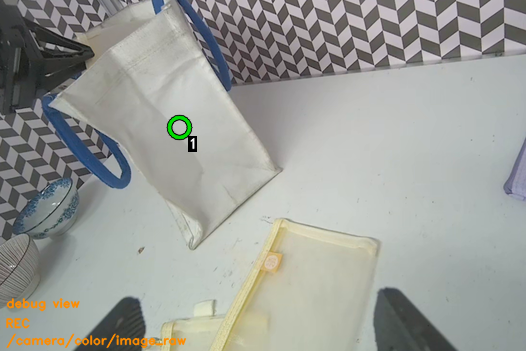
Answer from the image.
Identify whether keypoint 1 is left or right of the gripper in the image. left
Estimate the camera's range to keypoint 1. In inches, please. roughly 14.4 in
